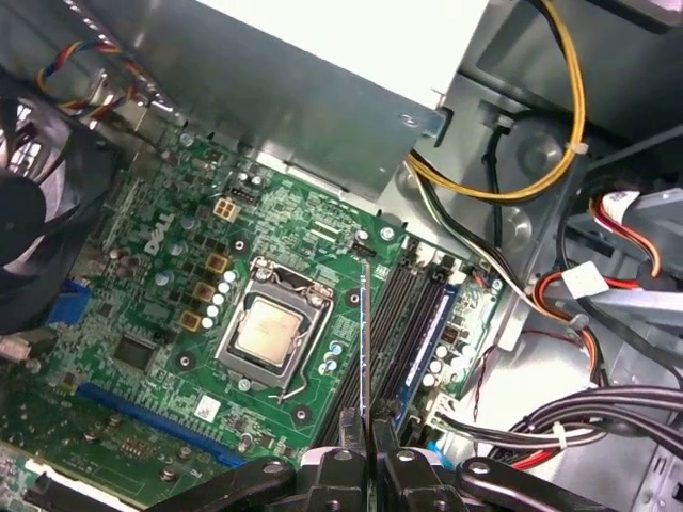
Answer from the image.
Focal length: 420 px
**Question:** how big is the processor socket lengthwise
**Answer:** ~7.1 cm

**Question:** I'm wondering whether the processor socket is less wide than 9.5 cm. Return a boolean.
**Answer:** True

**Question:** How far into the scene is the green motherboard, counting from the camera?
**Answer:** ~24.8 cm

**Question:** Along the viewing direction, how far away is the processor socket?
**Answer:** ~24.3 cm

